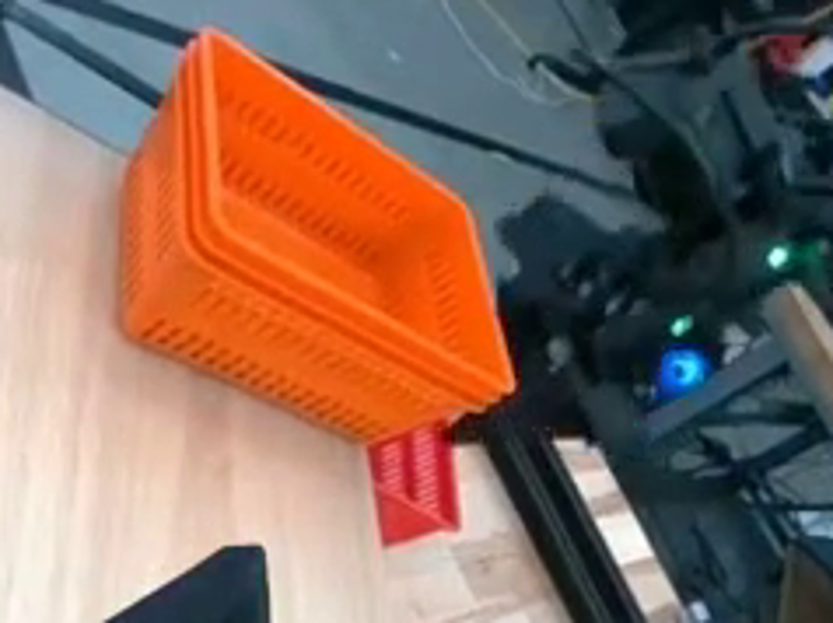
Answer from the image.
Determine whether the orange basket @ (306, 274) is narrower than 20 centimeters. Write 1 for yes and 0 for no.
1

